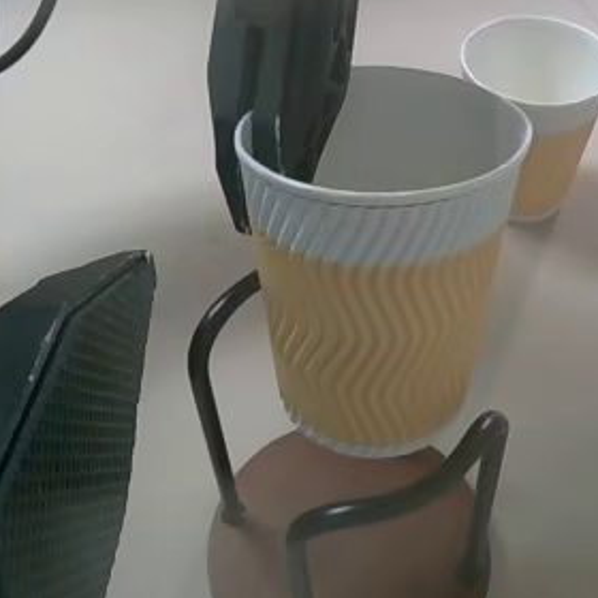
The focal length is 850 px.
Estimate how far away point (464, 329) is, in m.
0.211
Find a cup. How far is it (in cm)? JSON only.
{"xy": [376, 253], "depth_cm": 18.4}
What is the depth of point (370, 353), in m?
0.204
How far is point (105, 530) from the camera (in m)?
0.082
